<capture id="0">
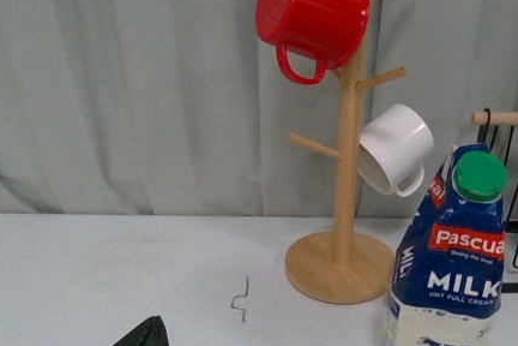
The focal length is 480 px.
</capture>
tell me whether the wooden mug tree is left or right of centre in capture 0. Right.
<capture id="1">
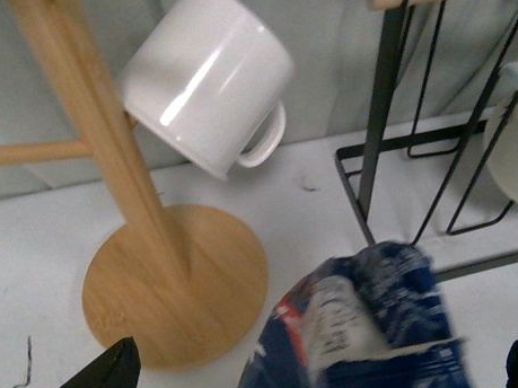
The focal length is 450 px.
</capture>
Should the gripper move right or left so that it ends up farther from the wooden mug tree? Right.
